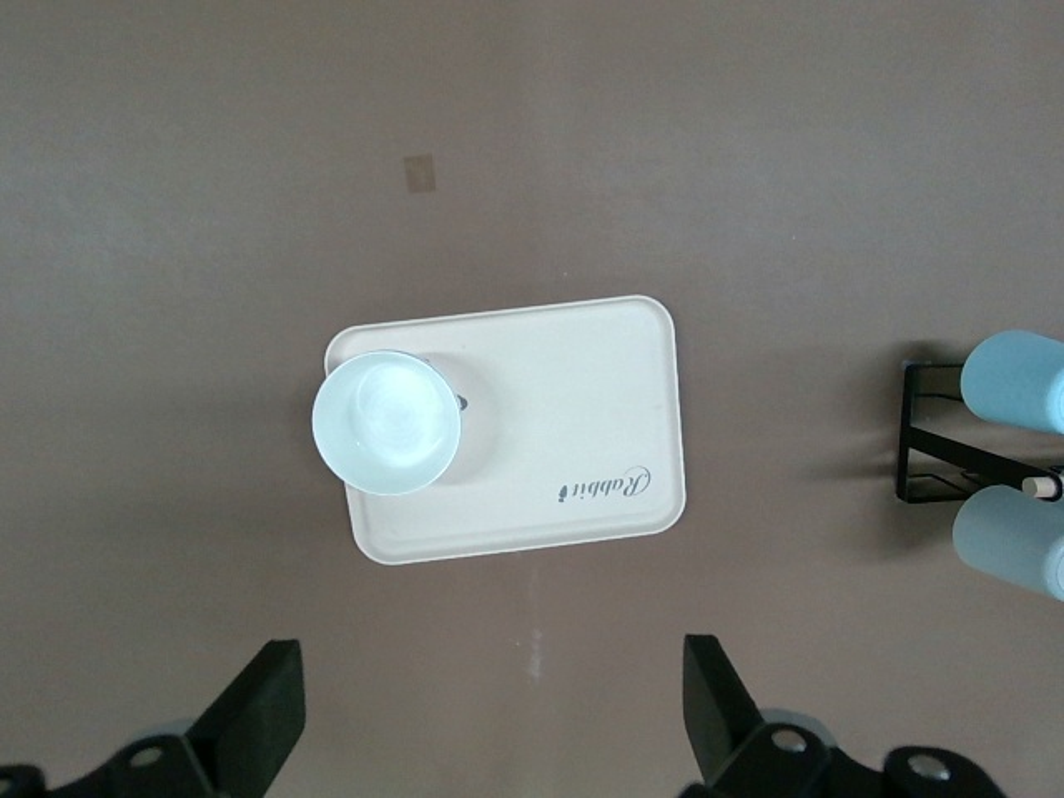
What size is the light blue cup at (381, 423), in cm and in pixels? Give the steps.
Actual span ≈ 11.8 cm
Edge pixels: (313, 423), (459, 423)
Apparent span = 459 − 313 = 146 px
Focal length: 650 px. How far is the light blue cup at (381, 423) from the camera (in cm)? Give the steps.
Depth = focal length × actual span ÷ apparent span = 650 × 11.8 ÷ 146 = 52.5 cm
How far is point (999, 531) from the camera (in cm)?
49.2
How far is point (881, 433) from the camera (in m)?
0.599
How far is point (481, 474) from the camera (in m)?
0.588
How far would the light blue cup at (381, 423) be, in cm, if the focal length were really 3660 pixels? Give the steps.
Depth = focal length × actual span ÷ apparent span = 3660 × 11.8 ÷ 146 = 295.8 cm
